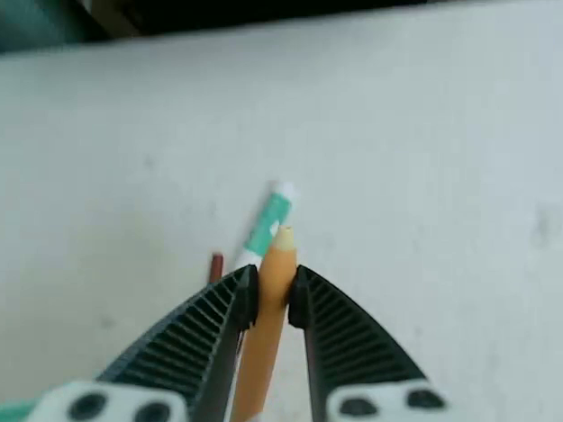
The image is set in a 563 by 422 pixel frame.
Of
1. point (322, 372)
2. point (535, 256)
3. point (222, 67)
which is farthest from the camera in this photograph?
point (222, 67)

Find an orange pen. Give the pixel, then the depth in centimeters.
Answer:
(279, 252), 13.3 centimeters

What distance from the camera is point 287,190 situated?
1.133ft

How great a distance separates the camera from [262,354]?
0.472 feet

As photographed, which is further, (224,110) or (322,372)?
(224,110)

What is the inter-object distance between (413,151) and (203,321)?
0.278m

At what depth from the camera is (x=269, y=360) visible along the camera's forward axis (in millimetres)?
147

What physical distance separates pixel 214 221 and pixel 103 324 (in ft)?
0.401

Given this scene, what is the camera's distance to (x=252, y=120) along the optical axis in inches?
14.60

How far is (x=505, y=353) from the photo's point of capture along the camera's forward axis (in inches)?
11.15

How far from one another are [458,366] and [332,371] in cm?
23.9

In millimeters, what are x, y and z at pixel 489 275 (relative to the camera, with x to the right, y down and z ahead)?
(155, 48, 301)

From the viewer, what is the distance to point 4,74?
43.5 centimetres

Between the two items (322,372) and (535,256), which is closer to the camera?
(322,372)

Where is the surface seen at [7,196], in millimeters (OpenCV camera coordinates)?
(-259, -14, 389)

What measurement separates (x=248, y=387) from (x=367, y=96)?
282 mm

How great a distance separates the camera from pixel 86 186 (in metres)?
0.378

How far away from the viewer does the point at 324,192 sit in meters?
0.340
